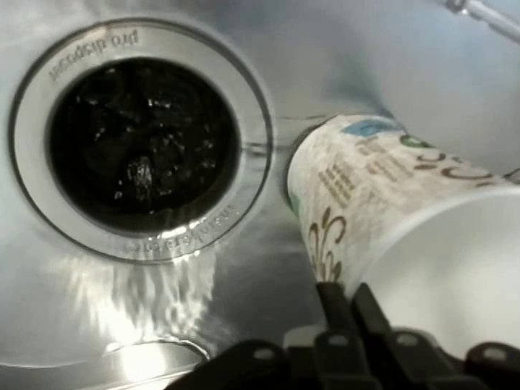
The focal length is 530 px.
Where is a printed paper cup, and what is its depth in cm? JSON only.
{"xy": [398, 189], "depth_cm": 16.1}
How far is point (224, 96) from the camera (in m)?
0.24
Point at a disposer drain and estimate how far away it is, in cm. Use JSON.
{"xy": [143, 145], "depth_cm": 25.7}
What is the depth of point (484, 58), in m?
0.25
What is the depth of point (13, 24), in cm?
20.8
